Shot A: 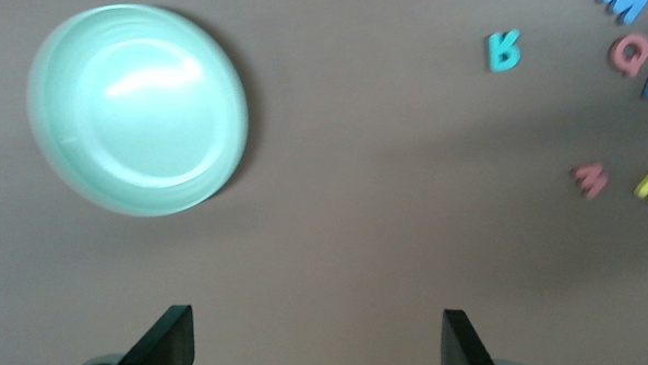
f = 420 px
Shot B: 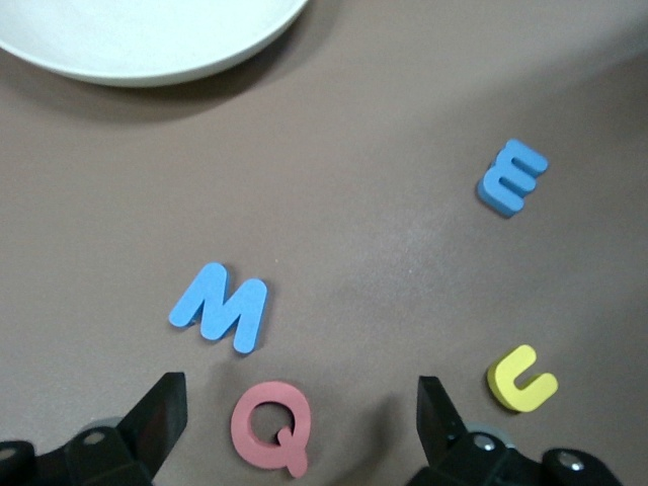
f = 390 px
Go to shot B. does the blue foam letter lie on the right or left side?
left

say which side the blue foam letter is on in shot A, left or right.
right

